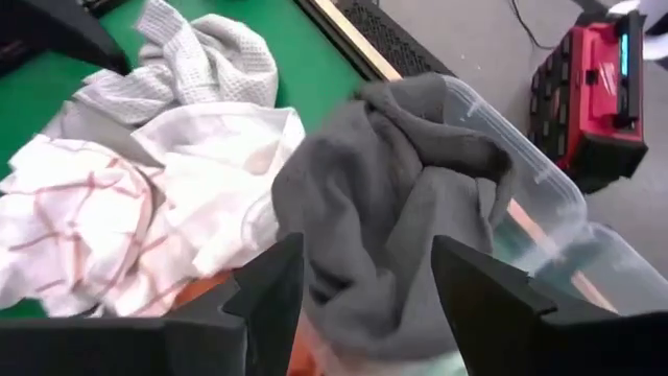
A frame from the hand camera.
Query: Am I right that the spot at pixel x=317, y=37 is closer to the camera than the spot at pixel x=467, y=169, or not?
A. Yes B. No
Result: B
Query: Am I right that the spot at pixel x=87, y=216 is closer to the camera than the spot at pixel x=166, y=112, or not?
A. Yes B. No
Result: A
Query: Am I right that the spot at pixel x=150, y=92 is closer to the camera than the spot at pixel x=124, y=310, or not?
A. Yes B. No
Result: B
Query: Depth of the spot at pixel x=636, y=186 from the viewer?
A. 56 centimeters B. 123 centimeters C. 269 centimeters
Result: B
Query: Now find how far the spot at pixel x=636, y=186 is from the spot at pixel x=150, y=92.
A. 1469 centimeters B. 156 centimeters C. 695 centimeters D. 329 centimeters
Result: B
